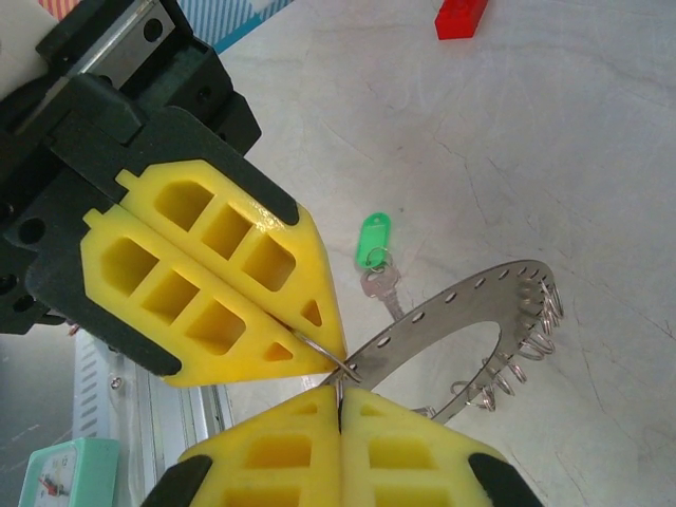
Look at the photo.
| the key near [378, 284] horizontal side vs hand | Right |
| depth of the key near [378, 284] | 288 millimeters |
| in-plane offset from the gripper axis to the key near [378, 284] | Right by 29 millimeters, down by 73 millimeters |
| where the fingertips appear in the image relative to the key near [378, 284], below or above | Below |
